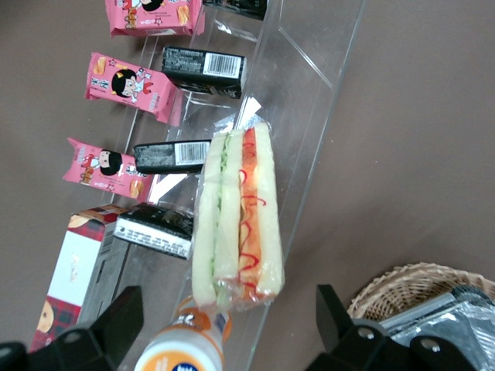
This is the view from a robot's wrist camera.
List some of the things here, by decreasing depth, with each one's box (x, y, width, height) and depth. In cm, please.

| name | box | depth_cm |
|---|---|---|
| wicker basket | [347, 263, 148, 59] | 36.4 |
| pink snack package | [63, 138, 90, 64] | 35.4 |
| pink snack package | [85, 53, 92, 70] | 34.9 |
| pink snack package | [105, 0, 97, 36] | 34.5 |
| clear plastic package | [381, 286, 114, 85] | 32.4 |
| red white box | [30, 205, 98, 147] | 31.1 |
| black small box | [114, 203, 79, 56] | 27.4 |
| black small box | [133, 140, 78, 34] | 27.0 |
| black small box | [162, 46, 85, 53] | 26.6 |
| white orange bottle | [135, 298, 96, 73] | 18.7 |
| wrapped sandwich | [192, 122, 92, 187] | 16.3 |

